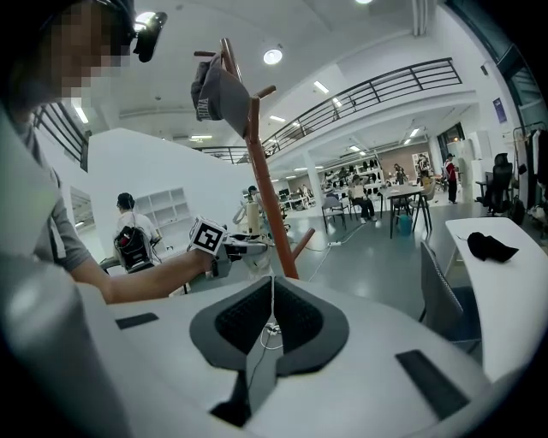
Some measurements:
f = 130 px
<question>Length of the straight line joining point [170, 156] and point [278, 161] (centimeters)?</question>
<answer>374.2 cm</answer>
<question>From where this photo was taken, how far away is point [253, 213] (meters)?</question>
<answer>0.362 m</answer>
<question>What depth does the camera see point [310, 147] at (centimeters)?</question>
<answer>383.2 cm</answer>
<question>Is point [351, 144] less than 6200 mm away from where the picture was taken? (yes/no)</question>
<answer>yes</answer>
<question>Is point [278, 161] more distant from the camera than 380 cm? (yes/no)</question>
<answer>yes</answer>
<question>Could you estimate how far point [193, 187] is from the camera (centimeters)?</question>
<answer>243.8 cm</answer>
